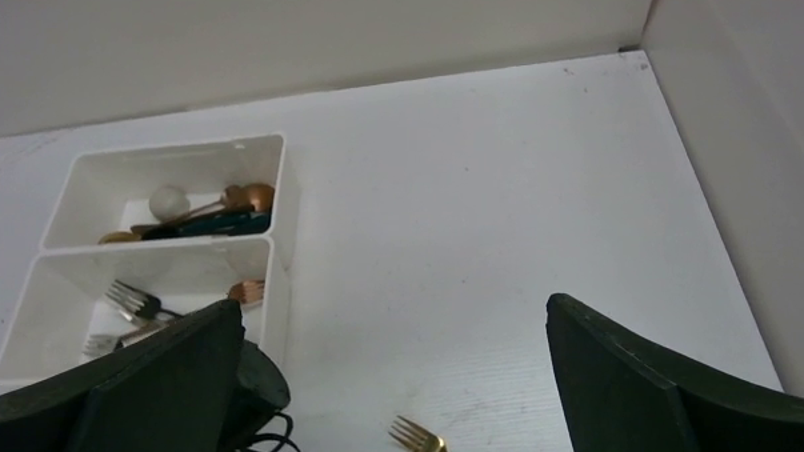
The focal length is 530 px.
### How far is the fork located at (407, 432) from where the picture was taken?
The fork located at (407, 432) sits about 50.6 cm away.

